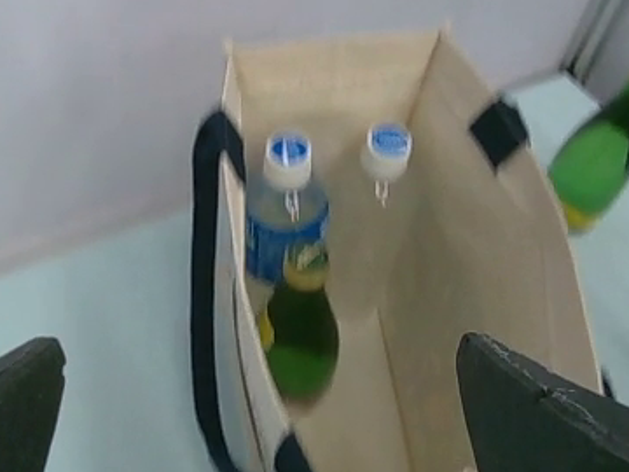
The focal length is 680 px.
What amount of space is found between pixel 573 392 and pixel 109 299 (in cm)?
52.8

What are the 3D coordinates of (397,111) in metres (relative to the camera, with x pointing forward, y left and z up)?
(0.468, -0.055, 0.084)

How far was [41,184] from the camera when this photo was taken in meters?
0.565

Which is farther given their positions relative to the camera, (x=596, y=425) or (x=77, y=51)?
(x=77, y=51)

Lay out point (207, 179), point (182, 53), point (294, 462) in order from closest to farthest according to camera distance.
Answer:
point (294, 462) < point (207, 179) < point (182, 53)

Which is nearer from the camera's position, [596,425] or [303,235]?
[596,425]

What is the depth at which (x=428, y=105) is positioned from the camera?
1.504ft

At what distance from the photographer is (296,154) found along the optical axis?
434 mm

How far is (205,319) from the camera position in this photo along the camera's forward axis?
418 mm

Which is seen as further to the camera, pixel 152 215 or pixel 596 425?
pixel 152 215

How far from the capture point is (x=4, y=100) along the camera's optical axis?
48.9 centimetres

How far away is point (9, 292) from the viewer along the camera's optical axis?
22.79 inches

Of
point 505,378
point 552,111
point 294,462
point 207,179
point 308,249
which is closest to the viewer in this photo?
point 505,378

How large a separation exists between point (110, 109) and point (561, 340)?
1.263ft

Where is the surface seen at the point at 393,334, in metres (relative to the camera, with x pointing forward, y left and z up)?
(0.570, -0.065, -0.082)

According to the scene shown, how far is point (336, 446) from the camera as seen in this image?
525mm

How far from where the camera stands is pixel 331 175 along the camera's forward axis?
19.21 inches

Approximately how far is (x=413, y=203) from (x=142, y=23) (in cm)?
23.9

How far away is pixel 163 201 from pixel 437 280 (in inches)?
11.42

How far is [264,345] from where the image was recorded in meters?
0.465

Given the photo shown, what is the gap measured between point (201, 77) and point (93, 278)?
0.658 ft

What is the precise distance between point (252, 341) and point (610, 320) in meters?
0.441

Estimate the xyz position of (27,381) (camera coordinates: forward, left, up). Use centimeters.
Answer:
(12.4, 5.4, -2.7)
